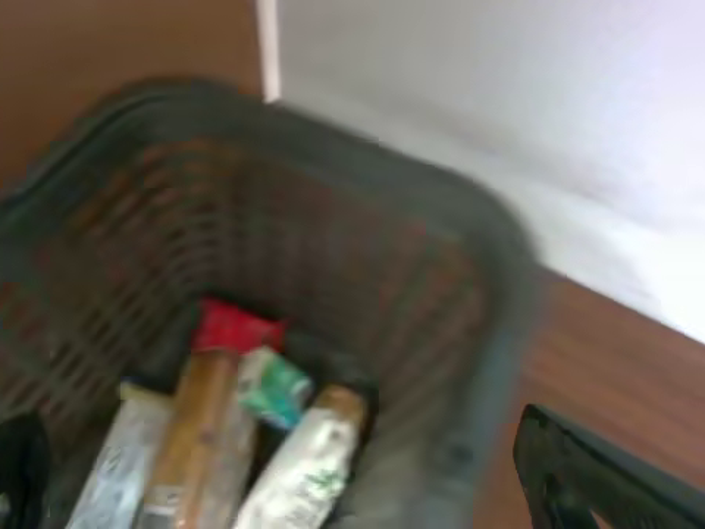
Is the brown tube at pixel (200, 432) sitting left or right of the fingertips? left
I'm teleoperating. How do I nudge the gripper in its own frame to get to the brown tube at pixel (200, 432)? left 0.072 m / down 0.229 m / forward 0.226 m
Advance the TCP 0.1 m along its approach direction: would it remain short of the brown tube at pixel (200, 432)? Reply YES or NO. YES
